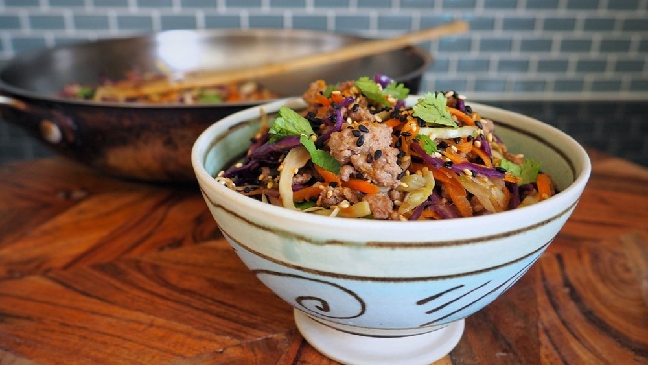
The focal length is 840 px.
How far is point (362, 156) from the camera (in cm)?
33.8
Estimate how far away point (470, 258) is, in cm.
29.7
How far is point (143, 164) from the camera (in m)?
0.48
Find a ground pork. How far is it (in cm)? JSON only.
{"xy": [368, 153], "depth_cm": 33.7}
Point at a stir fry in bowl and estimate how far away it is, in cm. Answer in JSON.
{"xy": [384, 157], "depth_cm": 33.8}
